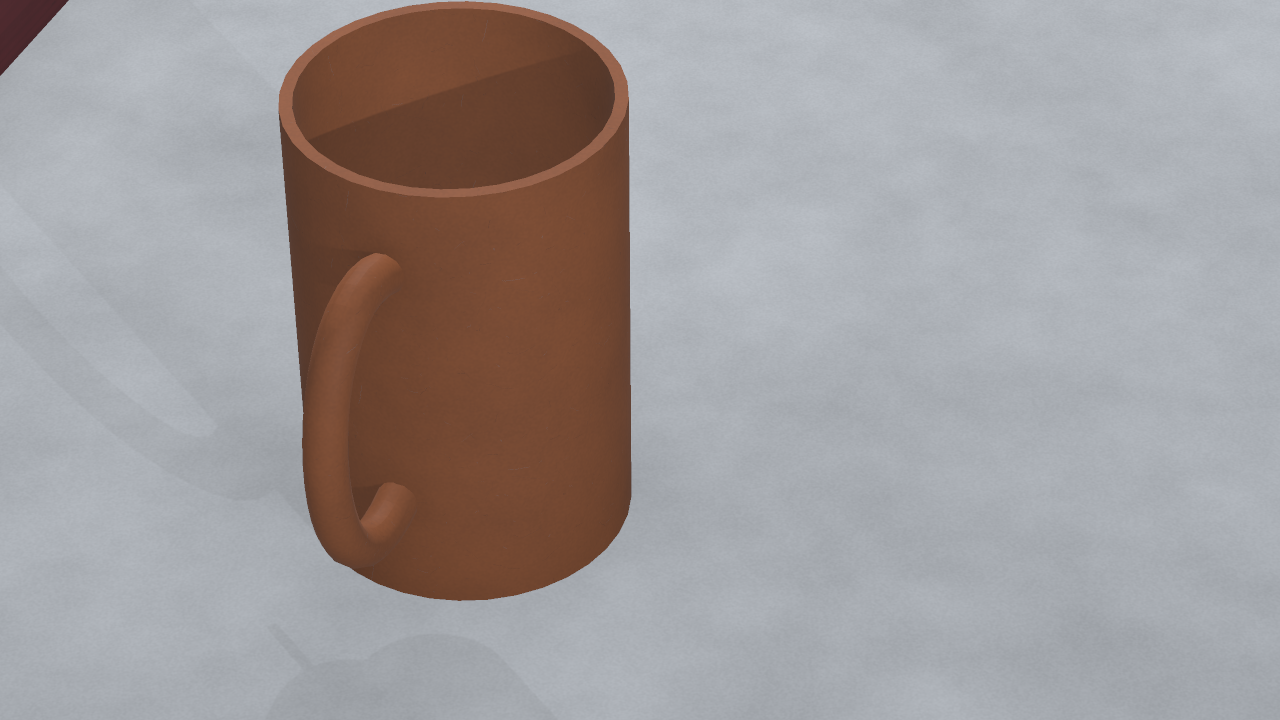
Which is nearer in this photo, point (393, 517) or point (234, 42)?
point (393, 517)

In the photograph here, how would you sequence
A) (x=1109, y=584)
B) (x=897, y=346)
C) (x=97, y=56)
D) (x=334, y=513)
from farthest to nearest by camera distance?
(x=97, y=56) > (x=897, y=346) > (x=1109, y=584) > (x=334, y=513)

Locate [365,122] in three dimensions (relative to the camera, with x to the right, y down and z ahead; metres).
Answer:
(-0.063, -0.055, 0.798)

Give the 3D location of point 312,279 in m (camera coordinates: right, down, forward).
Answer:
(-0.072, -0.018, 0.764)

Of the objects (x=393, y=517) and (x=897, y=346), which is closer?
(x=393, y=517)

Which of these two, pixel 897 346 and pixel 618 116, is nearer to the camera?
pixel 618 116

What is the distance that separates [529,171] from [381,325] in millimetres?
74

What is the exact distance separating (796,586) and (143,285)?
202 mm

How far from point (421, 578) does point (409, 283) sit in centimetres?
8.5

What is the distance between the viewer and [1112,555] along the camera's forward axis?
81.3 centimetres

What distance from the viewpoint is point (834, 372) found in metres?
0.867

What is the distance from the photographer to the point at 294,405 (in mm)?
858

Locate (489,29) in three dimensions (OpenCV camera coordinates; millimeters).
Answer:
(-34, -75, 791)

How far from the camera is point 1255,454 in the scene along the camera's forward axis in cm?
84.1

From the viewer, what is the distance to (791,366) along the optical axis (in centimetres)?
86.9

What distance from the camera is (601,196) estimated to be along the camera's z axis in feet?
2.467

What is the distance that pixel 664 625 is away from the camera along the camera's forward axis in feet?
2.606

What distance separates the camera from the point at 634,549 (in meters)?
0.815

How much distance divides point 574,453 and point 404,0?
25.6 cm

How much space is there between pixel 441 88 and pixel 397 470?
0.297ft

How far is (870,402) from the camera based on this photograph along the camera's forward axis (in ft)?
2.814

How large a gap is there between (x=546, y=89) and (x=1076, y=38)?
9.55 inches

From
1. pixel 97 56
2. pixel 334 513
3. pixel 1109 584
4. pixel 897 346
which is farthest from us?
pixel 97 56
